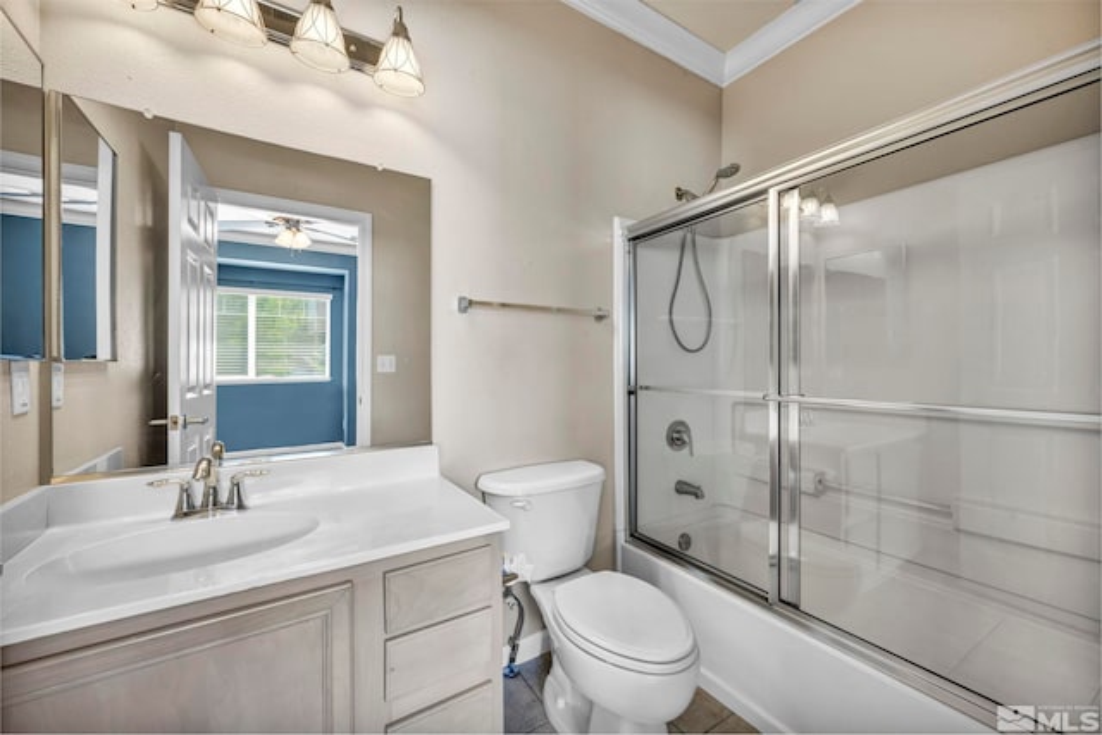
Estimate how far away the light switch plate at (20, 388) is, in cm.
97.1
